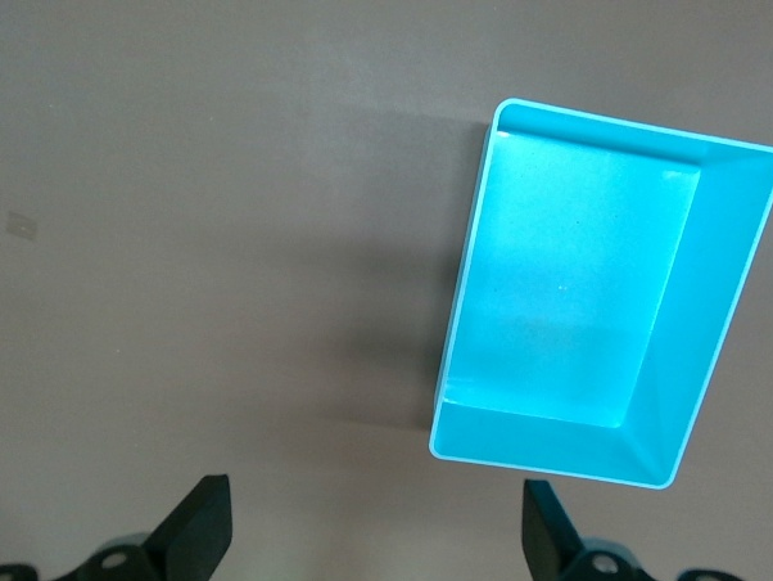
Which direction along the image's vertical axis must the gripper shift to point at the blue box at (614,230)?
up
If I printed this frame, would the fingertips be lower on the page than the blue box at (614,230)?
yes
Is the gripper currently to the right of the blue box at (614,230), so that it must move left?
no
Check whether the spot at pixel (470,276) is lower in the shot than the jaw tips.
no
